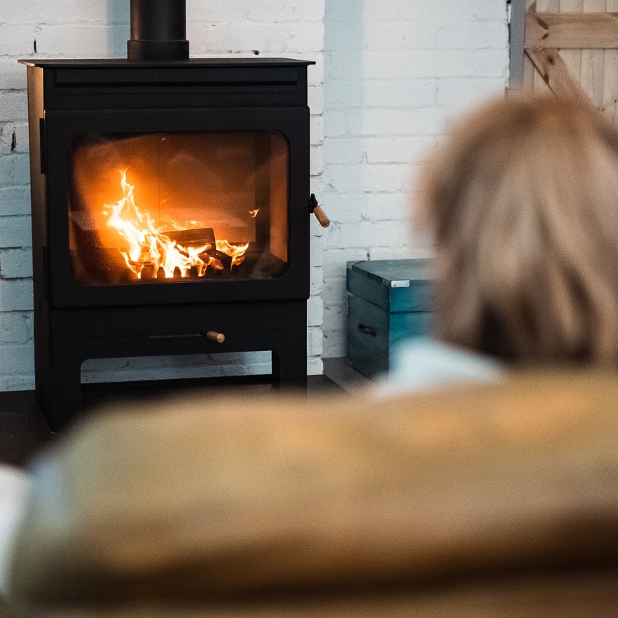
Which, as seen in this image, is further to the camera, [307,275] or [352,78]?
[352,78]

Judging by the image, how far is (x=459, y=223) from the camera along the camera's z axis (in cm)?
136

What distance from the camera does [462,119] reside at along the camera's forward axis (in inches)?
56.3

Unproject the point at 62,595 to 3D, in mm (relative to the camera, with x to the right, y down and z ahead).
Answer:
(-128, 149, 986)

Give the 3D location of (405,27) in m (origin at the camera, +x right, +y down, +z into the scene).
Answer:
(0.30, -0.89, 6.00)

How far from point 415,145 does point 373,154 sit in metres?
0.15

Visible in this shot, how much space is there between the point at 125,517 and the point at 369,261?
17.1 feet

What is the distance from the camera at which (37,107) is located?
15.9 feet

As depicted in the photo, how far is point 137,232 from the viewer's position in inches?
196

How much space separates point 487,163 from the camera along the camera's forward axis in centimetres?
132

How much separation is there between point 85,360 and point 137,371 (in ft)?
1.74

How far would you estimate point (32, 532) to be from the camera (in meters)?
1.00

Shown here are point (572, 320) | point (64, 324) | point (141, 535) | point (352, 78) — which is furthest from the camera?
point (352, 78)

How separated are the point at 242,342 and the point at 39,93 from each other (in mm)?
844

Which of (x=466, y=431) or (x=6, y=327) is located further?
(x=6, y=327)

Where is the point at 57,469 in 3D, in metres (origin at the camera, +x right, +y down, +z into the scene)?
(-0.13, 0.08, 1.00)

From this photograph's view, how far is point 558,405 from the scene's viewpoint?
3.50ft

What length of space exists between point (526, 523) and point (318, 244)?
4671 mm

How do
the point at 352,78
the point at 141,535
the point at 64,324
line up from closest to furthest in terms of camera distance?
the point at 141,535, the point at 64,324, the point at 352,78

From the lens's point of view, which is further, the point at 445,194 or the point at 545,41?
the point at 545,41

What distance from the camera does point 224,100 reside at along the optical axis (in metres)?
4.82

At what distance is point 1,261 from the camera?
5.43 meters

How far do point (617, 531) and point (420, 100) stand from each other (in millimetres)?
5075
